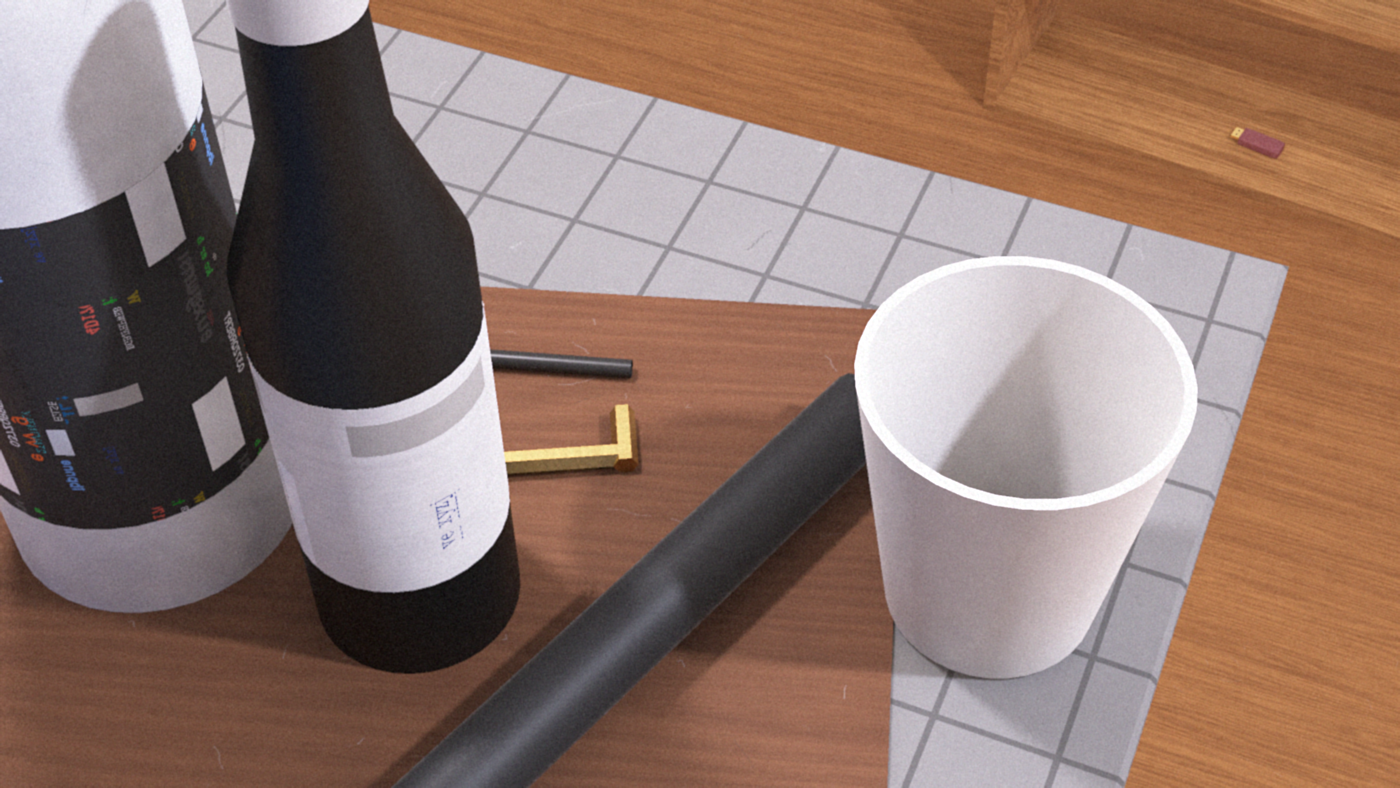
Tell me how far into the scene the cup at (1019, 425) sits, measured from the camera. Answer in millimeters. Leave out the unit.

572

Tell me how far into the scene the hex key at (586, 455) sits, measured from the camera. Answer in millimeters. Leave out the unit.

606

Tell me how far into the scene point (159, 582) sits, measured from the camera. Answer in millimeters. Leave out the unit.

569

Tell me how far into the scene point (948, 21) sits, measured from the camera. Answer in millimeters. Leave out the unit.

2127

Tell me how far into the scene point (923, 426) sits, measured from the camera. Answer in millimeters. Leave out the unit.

564

